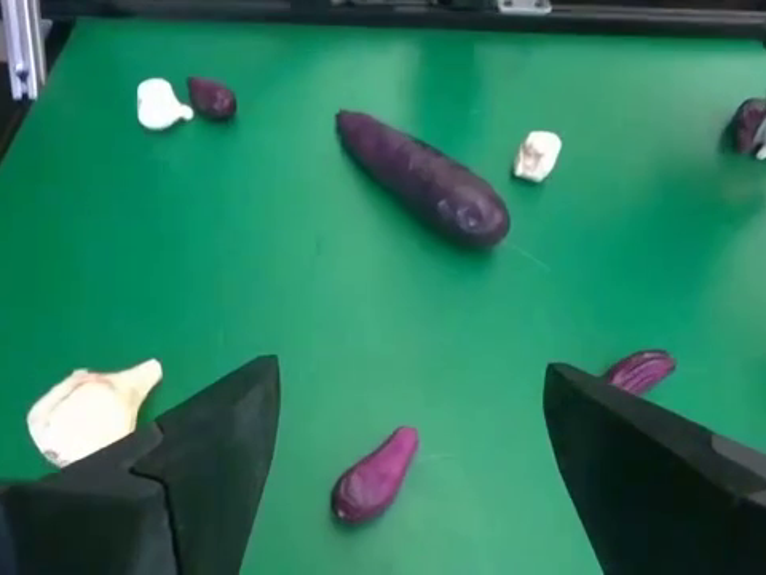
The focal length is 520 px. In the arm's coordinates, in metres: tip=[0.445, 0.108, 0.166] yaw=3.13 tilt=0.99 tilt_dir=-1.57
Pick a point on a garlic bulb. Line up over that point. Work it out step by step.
Garlic bulb: at (82, 417)
Spot straight below the gripper: (394, 536)
Offset right in the image ≈ -0.139 m
Offset up in the image ≈ 0.037 m
Image right, in the arm's axes = (cos(yaw), sin(yaw)) = (cos(3.13), sin(3.13)) = (-1.000, 0.012)
Image up, in the arm's axes = (-sin(yaw), cos(yaw)) = (-0.012, -1.000)
Move = offset right · image right + offset up · image up = -0.139 · (-1.000, 0.012) + 0.037 · (-0.012, -1.000) = (0.139, -0.039) m
New position = tip + move = (0.445, 0.108) + (0.139, -0.039) = (0.584, 0.069) m
Length of the move = √(0.139² + (-0.039)²) = 0.144 m
Lined up before the move (within 0.02 m)? 0.144 ≥ 0.02, so no
